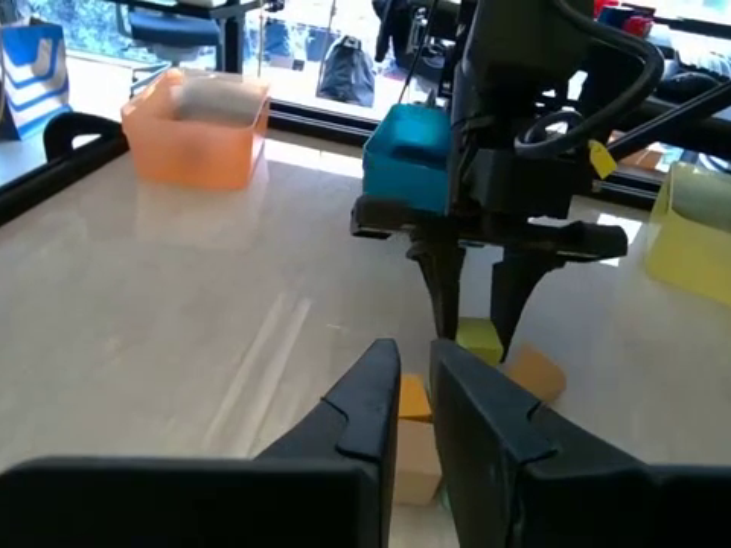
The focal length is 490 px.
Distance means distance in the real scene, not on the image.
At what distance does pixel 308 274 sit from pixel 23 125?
108.15 inches

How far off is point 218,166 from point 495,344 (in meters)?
0.320

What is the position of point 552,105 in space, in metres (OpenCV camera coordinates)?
(0.113, -0.102, 0.302)

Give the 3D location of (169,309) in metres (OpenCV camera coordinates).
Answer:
(-0.139, 0.026, 0.347)

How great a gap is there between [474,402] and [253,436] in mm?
226

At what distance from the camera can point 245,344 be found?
33.1 cm

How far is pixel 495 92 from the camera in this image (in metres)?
0.289

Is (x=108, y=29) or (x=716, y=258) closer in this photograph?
(x=716, y=258)

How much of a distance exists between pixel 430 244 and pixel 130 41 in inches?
129.77

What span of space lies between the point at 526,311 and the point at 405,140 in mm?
294

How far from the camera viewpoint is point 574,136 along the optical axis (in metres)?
0.242

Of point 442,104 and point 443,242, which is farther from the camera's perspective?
point 442,104

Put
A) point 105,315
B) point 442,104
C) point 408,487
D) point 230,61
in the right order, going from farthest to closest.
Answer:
point 230,61 > point 442,104 > point 105,315 > point 408,487

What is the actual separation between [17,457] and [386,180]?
340mm

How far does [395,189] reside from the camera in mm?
461

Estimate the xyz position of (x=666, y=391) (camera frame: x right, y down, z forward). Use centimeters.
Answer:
(21.3, 8.4, 35.2)

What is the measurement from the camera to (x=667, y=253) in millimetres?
460

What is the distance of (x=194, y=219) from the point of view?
448 millimetres

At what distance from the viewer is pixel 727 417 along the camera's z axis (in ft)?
1.114

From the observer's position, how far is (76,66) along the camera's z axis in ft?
9.811

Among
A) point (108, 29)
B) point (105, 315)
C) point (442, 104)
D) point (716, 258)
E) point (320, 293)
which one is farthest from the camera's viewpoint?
point (108, 29)

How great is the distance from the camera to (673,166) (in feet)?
1.823

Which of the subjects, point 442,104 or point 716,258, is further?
point 442,104
